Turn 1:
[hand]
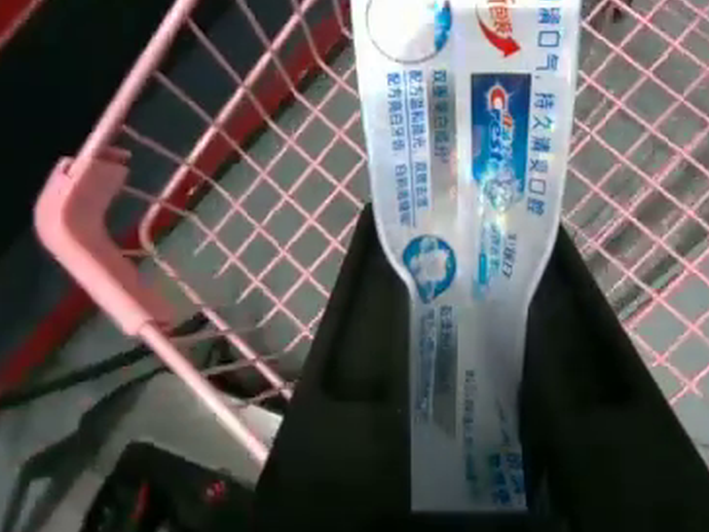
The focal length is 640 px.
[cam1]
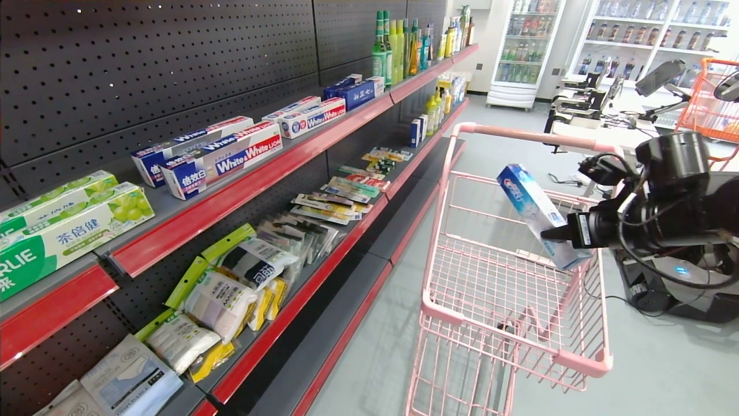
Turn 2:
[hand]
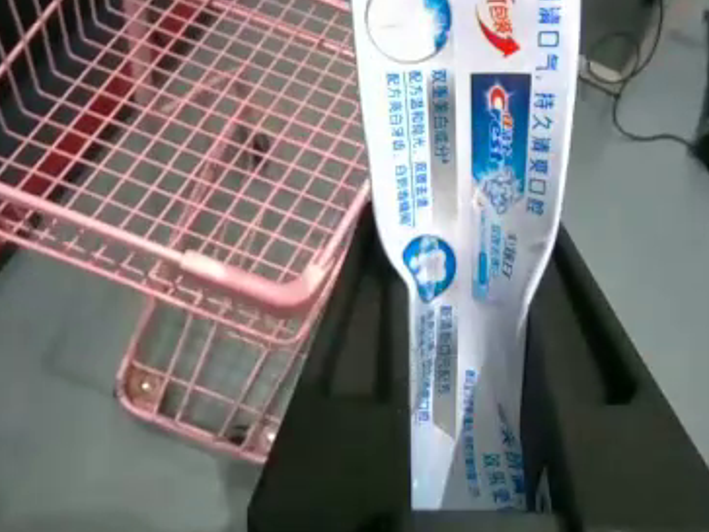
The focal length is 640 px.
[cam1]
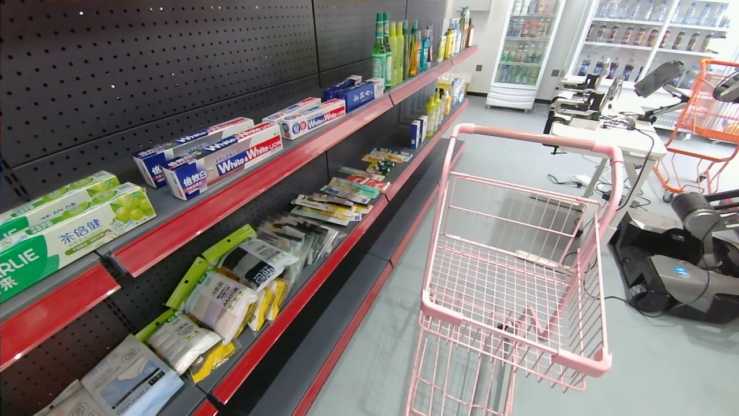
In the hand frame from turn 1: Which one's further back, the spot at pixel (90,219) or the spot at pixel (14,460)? The spot at pixel (14,460)
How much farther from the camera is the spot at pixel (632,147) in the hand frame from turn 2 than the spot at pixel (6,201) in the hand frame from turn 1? 10.3 inches
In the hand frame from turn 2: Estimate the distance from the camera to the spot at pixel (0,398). 41.4 inches
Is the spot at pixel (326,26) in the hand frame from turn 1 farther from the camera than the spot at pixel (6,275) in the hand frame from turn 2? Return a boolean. False
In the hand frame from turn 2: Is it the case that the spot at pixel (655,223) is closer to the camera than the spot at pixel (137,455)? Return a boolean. False
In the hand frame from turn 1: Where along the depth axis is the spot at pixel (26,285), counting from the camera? 43.1 inches
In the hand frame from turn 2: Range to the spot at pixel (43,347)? 42.7 inches
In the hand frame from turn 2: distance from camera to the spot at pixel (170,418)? 39.7 inches
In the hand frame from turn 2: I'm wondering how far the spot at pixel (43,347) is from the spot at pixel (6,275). 5.6 inches
